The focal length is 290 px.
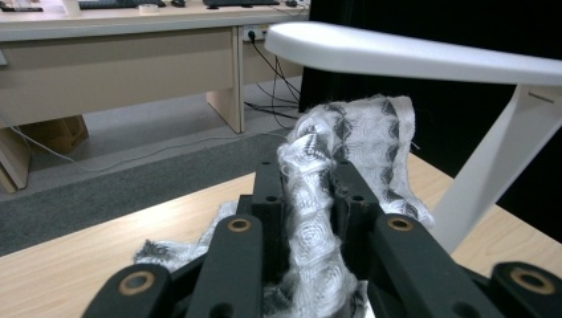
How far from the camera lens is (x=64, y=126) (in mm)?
1578

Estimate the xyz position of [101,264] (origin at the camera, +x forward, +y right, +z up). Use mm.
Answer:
(390, -244, -145)

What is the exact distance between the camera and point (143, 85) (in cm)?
142.2

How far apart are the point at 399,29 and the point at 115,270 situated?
1.311 metres

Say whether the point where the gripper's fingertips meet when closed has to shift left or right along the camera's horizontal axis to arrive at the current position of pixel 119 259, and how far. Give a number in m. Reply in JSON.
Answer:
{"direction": "left", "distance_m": 0.234}

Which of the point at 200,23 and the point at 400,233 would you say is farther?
the point at 200,23

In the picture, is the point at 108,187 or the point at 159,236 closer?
the point at 159,236

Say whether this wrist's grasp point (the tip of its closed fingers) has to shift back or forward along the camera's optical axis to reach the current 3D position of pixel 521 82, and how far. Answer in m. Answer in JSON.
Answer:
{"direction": "forward", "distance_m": 0.043}

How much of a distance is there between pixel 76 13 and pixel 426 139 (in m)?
1.590

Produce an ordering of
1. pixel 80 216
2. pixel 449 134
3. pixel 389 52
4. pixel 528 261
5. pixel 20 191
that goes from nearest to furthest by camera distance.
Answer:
pixel 389 52 → pixel 528 261 → pixel 449 134 → pixel 80 216 → pixel 20 191

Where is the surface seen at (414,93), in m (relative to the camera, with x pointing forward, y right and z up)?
(1.253, 0.591, 0.286)

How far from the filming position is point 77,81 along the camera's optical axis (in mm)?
1265

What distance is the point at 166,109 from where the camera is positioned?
6.989 ft

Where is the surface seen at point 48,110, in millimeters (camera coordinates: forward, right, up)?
(1269, -1032, 215)

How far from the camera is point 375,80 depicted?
140.9 cm

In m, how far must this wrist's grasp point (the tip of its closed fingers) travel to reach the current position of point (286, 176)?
0.019

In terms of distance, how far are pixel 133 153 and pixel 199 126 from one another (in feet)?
1.502

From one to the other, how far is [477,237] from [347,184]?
496mm

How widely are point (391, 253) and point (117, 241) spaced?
458 millimetres

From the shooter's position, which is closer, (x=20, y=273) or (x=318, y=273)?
(x=318, y=273)

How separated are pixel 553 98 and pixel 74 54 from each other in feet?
4.973

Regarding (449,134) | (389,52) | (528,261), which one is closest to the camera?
(389,52)

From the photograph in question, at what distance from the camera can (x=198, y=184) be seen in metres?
1.473

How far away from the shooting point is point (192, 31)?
1.403 meters

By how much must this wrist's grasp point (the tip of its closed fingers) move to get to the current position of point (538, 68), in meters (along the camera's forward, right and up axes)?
(0.047, 0.134, 0.057)

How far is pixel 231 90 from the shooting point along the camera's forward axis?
1.771 m

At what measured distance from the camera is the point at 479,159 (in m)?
0.260
